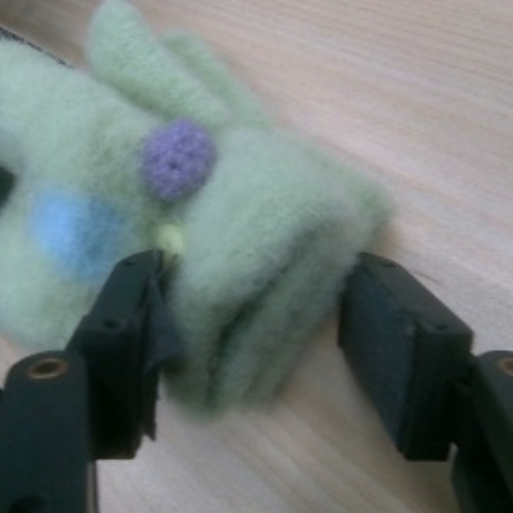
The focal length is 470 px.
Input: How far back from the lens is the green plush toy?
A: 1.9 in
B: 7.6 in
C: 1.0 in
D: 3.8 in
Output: D
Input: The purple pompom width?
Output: 0.6 in.
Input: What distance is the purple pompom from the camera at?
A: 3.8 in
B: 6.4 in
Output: A
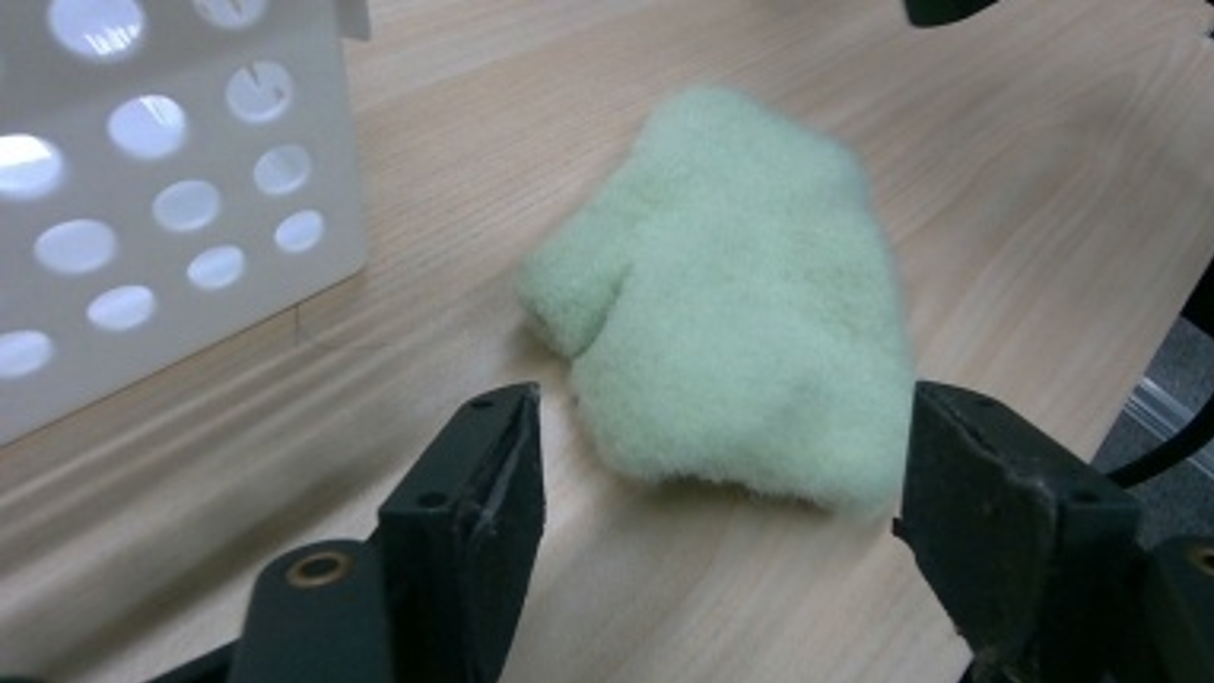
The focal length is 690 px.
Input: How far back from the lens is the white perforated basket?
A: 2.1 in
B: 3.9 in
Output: B
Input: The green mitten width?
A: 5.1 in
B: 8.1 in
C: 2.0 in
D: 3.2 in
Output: D
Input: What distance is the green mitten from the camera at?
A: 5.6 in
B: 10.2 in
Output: A
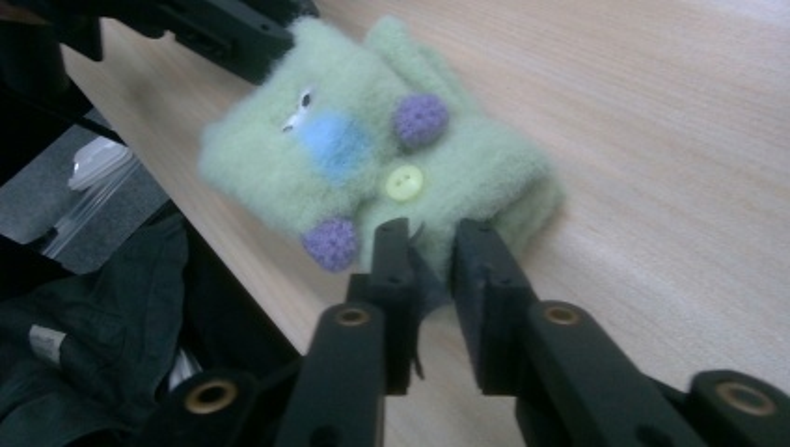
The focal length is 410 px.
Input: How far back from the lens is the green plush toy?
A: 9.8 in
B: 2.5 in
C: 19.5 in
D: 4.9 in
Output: D
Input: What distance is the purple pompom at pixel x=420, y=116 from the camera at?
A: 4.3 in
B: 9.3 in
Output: A
